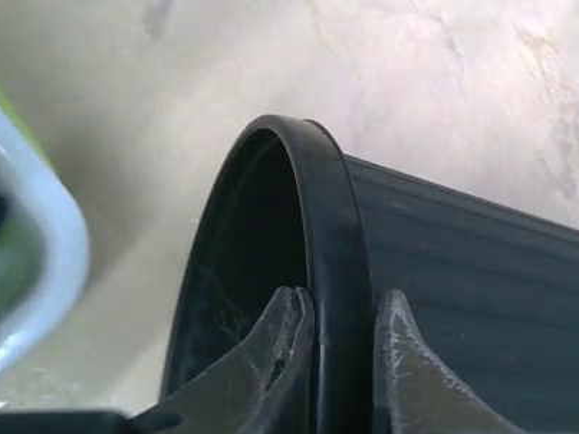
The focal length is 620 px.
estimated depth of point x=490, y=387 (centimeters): 15.4
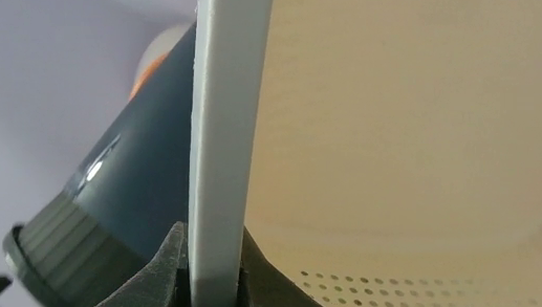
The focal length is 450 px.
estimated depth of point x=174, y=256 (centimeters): 10.8
